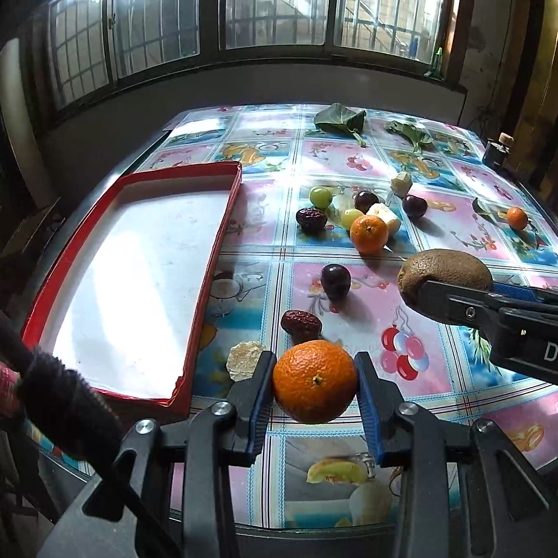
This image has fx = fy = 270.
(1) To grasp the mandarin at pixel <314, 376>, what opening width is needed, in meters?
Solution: Around 0.035 m, I'd say.
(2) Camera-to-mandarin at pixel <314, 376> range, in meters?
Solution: The depth is 0.098 m.
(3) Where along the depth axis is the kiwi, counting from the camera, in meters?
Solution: 0.136 m, roughly.
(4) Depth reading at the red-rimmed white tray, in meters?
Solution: Around 0.194 m.
